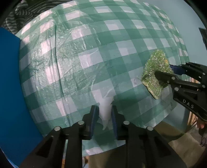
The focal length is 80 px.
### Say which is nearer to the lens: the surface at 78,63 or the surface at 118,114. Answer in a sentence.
Weighing the surface at 78,63 against the surface at 118,114 for camera distance, the nearer is the surface at 118,114.

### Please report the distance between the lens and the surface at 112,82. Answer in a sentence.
The distance between the lens and the surface at 112,82 is 129 mm.

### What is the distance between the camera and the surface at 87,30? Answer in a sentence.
From the viewpoint of this photo, the surface at 87,30 is 118 mm away.

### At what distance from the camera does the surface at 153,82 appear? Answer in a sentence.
The surface at 153,82 lies at roughly 134 mm from the camera.

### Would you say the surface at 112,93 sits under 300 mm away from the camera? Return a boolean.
True

